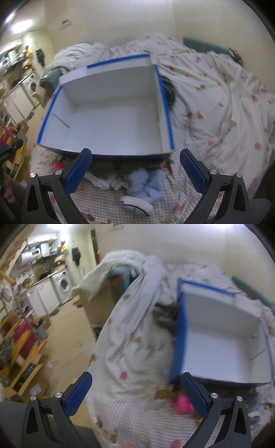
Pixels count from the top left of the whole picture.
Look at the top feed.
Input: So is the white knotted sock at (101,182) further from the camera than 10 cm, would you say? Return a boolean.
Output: true
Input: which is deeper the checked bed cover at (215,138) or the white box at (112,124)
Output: white box
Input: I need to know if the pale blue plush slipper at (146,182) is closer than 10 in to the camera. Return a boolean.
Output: true
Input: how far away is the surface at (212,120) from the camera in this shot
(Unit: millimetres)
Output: 282
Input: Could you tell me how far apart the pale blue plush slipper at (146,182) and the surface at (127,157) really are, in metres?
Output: 0.061
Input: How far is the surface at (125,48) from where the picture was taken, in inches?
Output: 40.9
